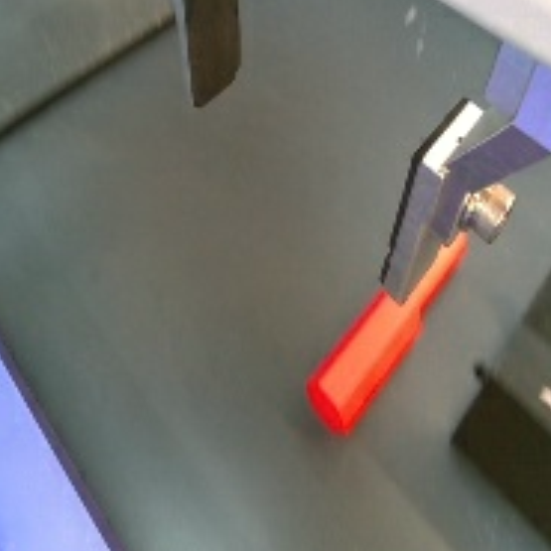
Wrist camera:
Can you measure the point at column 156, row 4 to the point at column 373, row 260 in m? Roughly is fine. 0.21
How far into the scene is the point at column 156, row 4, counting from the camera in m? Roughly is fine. 0.32
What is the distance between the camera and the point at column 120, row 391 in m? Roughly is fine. 0.21
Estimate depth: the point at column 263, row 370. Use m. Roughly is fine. 0.22
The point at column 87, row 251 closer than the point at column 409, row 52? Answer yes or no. yes
